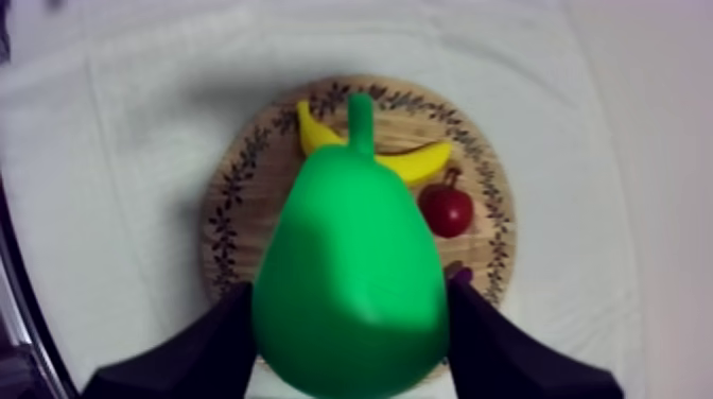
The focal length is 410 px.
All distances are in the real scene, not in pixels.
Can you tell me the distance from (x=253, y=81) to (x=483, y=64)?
23.8 centimetres

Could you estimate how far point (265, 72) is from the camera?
0.350 metres

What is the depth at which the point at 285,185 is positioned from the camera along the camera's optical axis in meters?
0.354

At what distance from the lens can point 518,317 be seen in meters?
0.427

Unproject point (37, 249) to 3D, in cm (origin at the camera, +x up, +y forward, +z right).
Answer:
(-4.5, 28.9, -30.6)

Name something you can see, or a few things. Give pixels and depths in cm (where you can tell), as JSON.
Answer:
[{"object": "board", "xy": [239, 212], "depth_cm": 34.1}, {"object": "pear", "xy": [350, 277]}]

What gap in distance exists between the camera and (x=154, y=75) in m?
0.321

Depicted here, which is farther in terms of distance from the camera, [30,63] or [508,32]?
[508,32]

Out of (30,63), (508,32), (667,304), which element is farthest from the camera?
(667,304)

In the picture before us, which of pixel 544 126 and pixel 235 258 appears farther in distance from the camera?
pixel 544 126

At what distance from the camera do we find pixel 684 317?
43.6cm

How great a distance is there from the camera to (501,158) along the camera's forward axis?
418 millimetres

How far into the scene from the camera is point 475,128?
39.8 cm

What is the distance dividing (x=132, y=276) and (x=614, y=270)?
559 millimetres

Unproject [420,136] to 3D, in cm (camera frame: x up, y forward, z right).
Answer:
(6.2, 38.6, 5.0)

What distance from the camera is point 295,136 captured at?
13.91 inches

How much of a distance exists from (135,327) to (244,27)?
29.2 cm

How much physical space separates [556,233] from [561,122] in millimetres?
131
